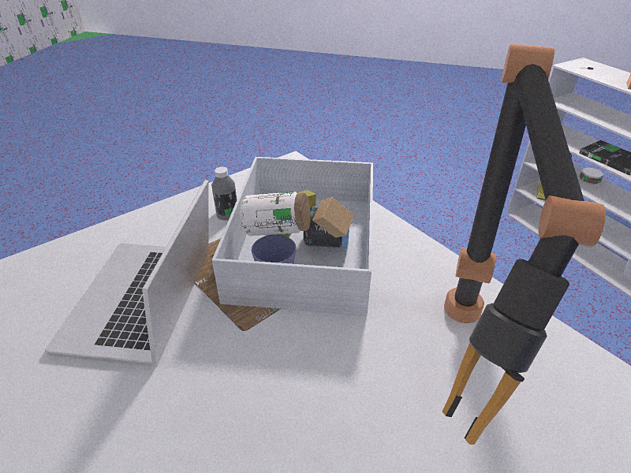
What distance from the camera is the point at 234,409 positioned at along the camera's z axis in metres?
0.769

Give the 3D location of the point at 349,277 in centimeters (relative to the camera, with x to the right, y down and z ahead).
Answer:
(6.3, 7.7, 86.7)

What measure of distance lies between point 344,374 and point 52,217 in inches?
79.28

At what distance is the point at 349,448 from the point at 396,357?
0.641 ft

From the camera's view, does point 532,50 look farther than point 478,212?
No

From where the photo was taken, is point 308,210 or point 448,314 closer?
point 448,314

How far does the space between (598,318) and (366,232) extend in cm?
119.8

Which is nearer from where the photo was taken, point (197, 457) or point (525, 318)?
point (525, 318)

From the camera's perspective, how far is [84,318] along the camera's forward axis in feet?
2.963

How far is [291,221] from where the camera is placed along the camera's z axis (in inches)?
36.72

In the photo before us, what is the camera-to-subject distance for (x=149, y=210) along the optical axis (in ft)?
3.969

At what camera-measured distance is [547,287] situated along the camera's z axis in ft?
1.882

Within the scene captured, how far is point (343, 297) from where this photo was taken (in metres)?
0.901

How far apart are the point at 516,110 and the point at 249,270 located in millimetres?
532

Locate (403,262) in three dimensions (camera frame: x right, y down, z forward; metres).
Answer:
(0.200, 0.058, 1.054)

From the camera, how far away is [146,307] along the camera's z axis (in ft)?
2.392

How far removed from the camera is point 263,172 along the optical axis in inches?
47.47
